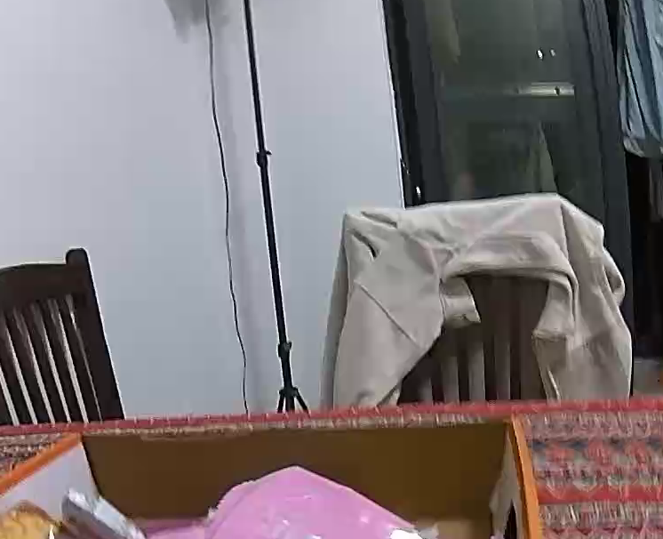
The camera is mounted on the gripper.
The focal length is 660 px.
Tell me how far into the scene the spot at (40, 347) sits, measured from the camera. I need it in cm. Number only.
110.2

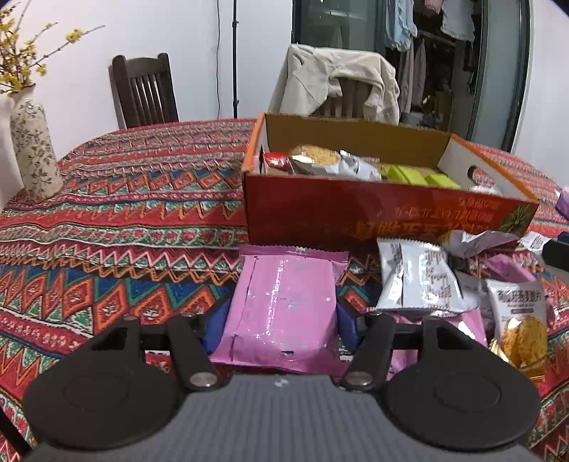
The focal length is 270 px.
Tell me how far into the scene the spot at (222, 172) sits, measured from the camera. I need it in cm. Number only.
35.0

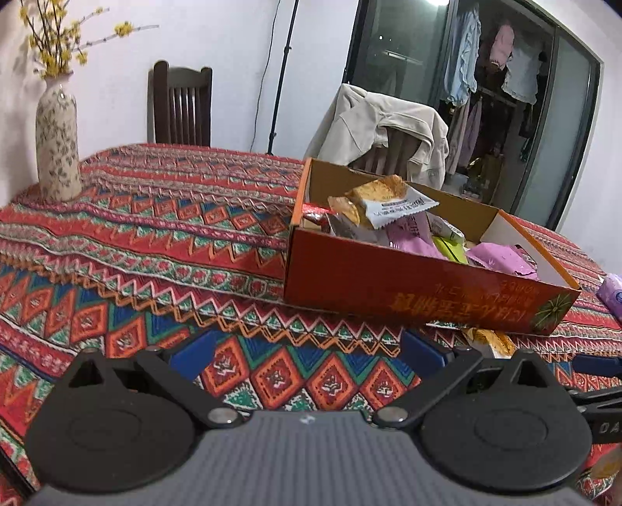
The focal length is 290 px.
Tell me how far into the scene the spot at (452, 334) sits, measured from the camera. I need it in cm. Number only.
23.5

